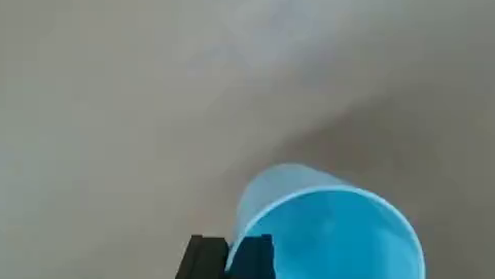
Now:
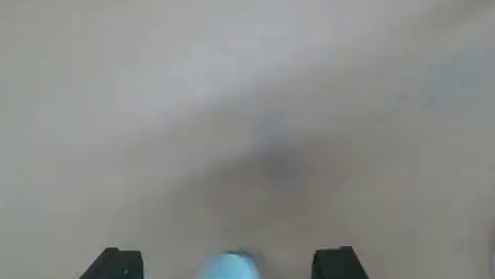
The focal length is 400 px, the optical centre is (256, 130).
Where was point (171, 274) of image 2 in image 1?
[189, 188]
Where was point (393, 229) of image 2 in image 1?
[443, 123]
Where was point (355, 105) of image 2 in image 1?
out of view
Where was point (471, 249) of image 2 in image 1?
out of view
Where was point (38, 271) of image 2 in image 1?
[60, 190]
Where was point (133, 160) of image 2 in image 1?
[133, 65]
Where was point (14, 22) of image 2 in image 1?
out of view
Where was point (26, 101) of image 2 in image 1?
[18, 12]
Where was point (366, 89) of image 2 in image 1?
out of view
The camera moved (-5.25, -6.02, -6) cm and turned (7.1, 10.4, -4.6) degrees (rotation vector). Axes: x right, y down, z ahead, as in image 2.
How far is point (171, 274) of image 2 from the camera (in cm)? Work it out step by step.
Match in image 1: (189, 188)
Lens distortion: small
Corrected for the turn = (189, 188) rotated by (-7.1, -10.4, 4.6) degrees = (101, 235)
Shift in x = 101 - 171 = -70 px
Pixels from centre = 101 - 256 = -155 px
Depth = (focal length · move right - pixels from centre · move ahead) / shift = (400 · (-5.25) - (-155) · (-6)) / (-70) = (-2100 - 930) / (-70) = -3030 / (-70) = 43.3 cm
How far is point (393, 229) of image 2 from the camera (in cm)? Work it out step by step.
Match in image 1: (443, 123)
Lens distortion: small
Corrected for the turn = (443, 123) rotated by (-7.1, -10.4, 4.6) degrees = (360, 183)
Shift in y = 183 - 229 = -46 px
Pixels from centre = 183 - 130 = 53 px
Depth = (focal length · move down - pixels from centre · move ahead) / shift = (400 · (-6.02) - 53 · (-6)) / (-46) = (-2408 - (-318)) / (-46) = -2090 / (-46) = 45.4 cm
